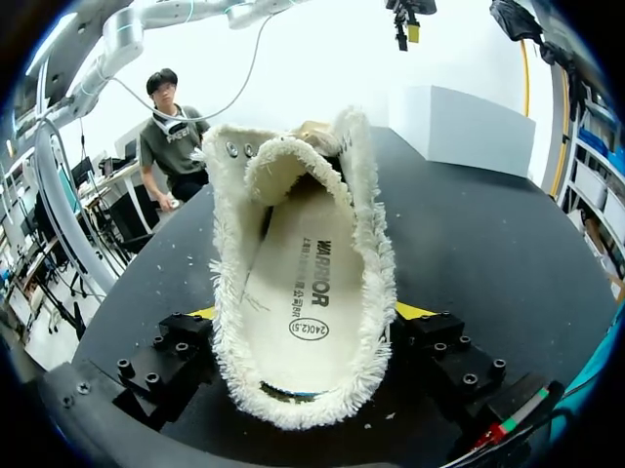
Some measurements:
Between the surface at (x=437, y=136) and the surface at (x=433, y=311), the nearer to the camera turns out to be the surface at (x=433, y=311).
For the pale insole located at (x=298, y=303) versus the surface at (x=395, y=164), closer to the camera is the pale insole located at (x=298, y=303).
Weighing the surface at (x=382, y=332) against the surface at (x=230, y=209) for camera distance, the nearer is the surface at (x=382, y=332).
The distance separating the pale insole located at (x=298, y=303) and the surface at (x=433, y=311) is roughly 84 mm.
